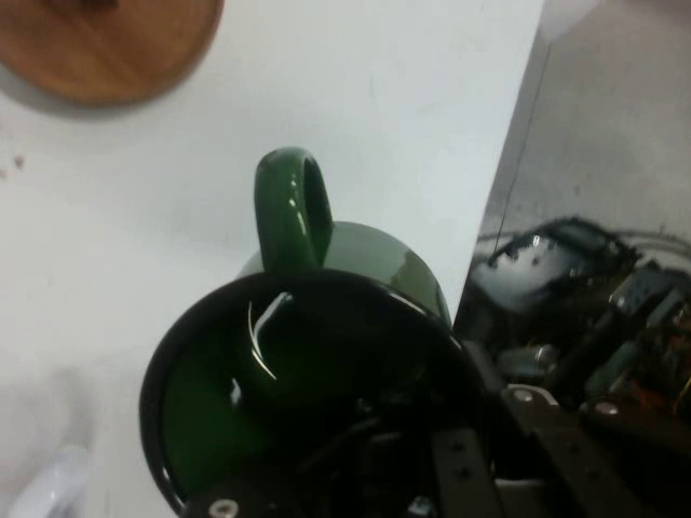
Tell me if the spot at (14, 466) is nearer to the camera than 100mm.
no

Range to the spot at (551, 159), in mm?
approx. 1147mm

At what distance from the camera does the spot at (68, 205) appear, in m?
approx. 0.389m

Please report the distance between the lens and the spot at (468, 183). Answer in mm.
approx. 431mm

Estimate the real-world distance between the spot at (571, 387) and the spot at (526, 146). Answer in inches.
approx. 23.8in

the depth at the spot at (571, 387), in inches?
approx. 25.1in

